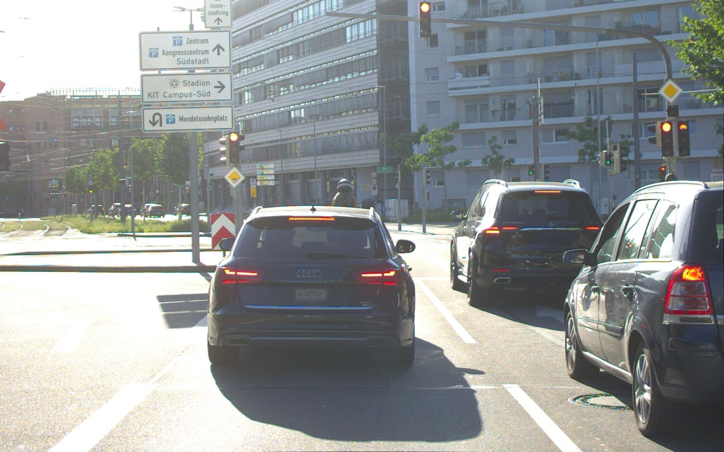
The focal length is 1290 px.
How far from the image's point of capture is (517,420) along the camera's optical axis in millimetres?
8859

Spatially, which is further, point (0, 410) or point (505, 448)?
point (0, 410)

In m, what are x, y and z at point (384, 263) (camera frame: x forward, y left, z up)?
(10.59, -0.20, -0.35)

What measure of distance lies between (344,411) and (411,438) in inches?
46.4

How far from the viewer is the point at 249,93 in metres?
27.9

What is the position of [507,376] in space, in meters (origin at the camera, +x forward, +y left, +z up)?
(11.07, -1.27, -1.32)

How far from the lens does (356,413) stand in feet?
29.6

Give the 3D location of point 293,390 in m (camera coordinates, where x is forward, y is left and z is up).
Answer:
(10.27, 0.53, -1.34)

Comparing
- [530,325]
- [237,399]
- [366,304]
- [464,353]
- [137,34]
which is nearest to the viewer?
[237,399]

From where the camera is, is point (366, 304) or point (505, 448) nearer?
point (505, 448)

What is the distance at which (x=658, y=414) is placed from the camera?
812 centimetres

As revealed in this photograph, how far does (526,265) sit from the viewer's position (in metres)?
17.2

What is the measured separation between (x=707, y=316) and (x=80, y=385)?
5.45 m

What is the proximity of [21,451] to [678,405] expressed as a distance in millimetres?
4012

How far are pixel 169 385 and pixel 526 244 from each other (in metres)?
7.92

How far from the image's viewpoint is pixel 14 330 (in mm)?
15898

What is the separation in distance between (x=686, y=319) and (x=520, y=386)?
3.08m

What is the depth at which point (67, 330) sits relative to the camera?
51.7ft

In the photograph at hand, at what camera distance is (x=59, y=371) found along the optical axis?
38.1 feet

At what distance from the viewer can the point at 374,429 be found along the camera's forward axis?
27.8 ft

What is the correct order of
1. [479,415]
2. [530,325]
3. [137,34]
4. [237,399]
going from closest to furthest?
1. [479,415]
2. [237,399]
3. [530,325]
4. [137,34]

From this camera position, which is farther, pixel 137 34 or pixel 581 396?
pixel 137 34

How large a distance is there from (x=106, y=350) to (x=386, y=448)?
597cm
